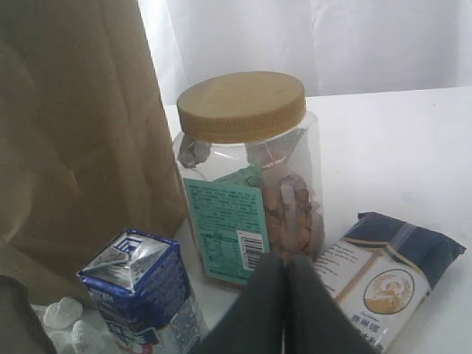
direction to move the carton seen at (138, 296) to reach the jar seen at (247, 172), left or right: right
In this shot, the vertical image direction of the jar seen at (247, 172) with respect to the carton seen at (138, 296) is up.
